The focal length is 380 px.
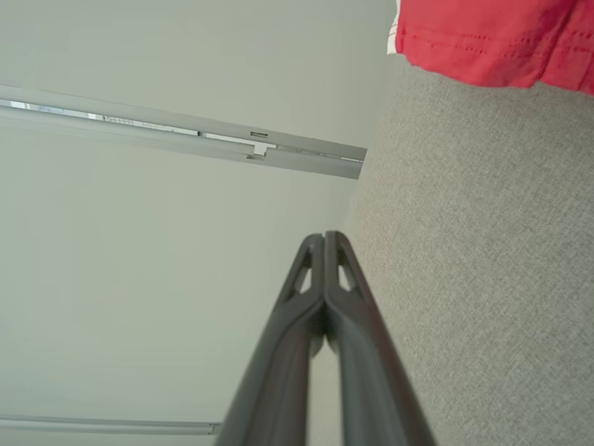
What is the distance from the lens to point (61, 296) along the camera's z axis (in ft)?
2.402

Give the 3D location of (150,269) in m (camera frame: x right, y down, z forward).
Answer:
(-0.270, 0.087, 0.709)

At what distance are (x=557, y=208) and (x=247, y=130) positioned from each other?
0.482 metres

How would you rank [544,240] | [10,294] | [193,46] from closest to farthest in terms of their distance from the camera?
[544,240] < [193,46] < [10,294]

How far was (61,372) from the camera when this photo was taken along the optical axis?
0.857 meters

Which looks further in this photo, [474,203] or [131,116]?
[131,116]

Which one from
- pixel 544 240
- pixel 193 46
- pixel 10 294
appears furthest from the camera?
pixel 10 294

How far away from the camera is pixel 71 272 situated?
0.702 meters

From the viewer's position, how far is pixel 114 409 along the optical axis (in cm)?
94.7

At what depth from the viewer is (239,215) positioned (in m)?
0.659

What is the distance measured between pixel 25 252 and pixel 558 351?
0.785m

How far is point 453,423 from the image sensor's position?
218 mm

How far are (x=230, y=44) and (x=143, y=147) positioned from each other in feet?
0.667

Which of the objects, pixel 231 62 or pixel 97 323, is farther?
pixel 97 323

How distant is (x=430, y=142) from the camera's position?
0.281m

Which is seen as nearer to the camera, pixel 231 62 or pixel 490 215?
pixel 490 215

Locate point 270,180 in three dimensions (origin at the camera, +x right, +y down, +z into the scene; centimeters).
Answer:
(-4.3, -7.1, 62.7)

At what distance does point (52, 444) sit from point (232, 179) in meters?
0.966

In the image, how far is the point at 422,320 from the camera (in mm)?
262

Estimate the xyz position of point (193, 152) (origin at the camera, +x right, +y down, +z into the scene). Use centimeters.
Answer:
(-15.9, -10.9, 58.5)

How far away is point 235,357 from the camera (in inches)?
34.18

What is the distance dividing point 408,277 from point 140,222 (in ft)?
1.666

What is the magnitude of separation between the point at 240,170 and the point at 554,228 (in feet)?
1.652
